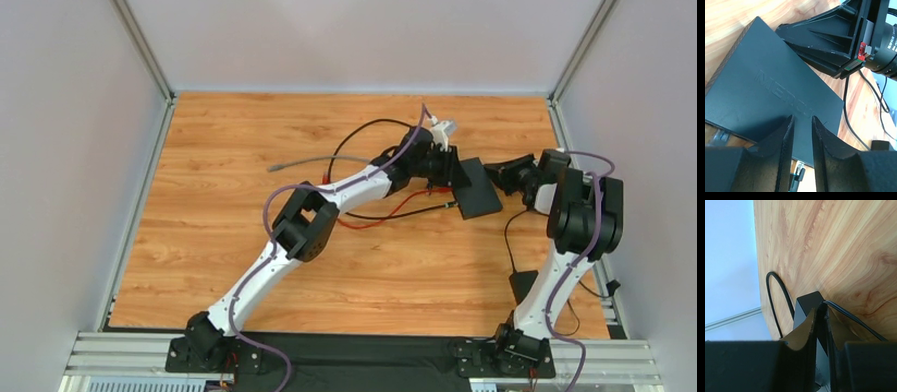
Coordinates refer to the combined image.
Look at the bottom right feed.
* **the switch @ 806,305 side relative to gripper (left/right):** left
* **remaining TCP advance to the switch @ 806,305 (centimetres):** 1
